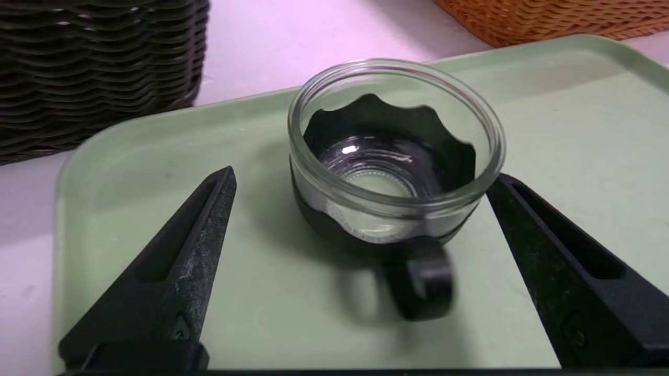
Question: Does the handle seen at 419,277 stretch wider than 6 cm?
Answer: no

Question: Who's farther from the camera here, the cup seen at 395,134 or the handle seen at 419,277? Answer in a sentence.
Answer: The cup is farther.

